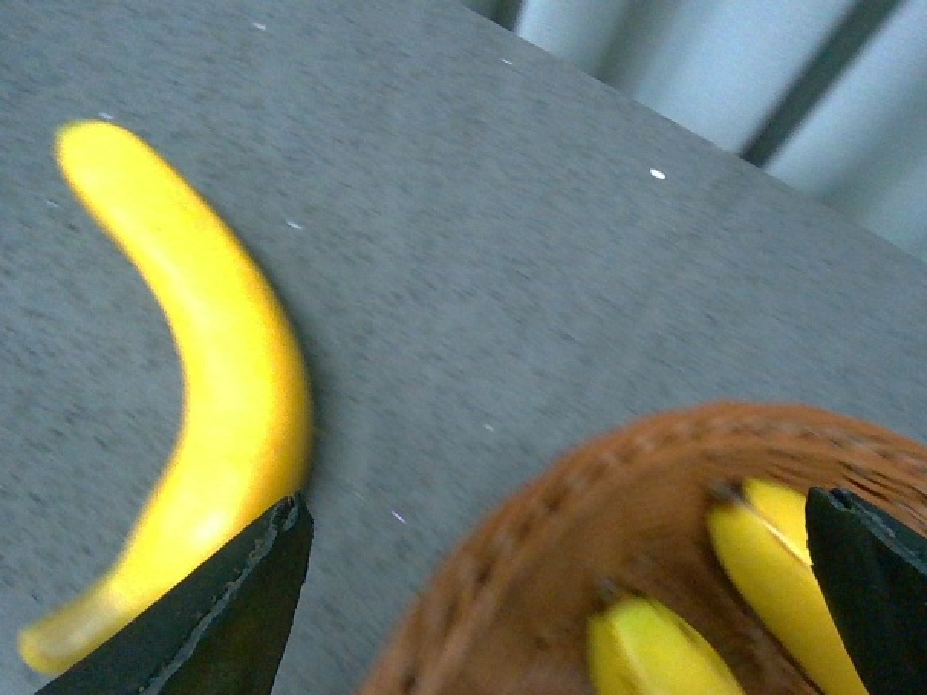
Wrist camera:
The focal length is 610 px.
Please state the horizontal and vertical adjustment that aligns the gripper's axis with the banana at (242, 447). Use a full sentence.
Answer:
Aligning the claw with the banana at (242, 447) in gripper coordinates takes 82 millimetres left and 40 millimetres down.
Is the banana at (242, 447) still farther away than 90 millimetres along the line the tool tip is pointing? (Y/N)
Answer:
N.
